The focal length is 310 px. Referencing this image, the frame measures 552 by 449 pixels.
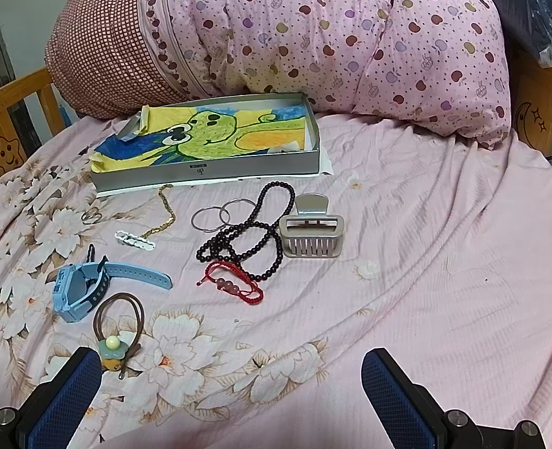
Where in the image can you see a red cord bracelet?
(234,285)

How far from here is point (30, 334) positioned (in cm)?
21.9

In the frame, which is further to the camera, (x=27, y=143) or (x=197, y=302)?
(x=27, y=143)

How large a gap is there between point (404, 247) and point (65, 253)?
38.8 cm

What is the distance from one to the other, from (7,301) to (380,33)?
670 millimetres

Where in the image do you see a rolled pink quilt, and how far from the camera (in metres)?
[302, 28], 0.451 metres

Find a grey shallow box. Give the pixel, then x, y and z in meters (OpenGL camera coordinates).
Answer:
(207,169), at (-0.093, 0.076, -0.414)

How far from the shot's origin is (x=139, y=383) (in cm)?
19.4

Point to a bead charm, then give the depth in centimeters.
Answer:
(113, 343), 20.2 centimeters

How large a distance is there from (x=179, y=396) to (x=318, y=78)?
52.0 cm

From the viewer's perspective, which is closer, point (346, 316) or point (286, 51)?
point (346, 316)

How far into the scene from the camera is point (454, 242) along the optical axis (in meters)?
0.274

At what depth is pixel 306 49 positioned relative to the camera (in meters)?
0.471

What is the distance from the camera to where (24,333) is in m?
0.219

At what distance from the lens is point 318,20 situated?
0.443 m

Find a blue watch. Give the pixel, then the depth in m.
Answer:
[86,287], 0.258 m

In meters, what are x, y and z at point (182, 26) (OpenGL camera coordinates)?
(-0.157, 0.378, -0.474)

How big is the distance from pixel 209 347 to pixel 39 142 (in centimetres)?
178.0

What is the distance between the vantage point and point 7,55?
36.05 inches

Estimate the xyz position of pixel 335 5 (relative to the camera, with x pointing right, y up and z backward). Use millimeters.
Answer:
(116, 376, -427)

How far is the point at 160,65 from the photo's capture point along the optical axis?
539 millimetres

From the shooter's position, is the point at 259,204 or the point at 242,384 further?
the point at 259,204
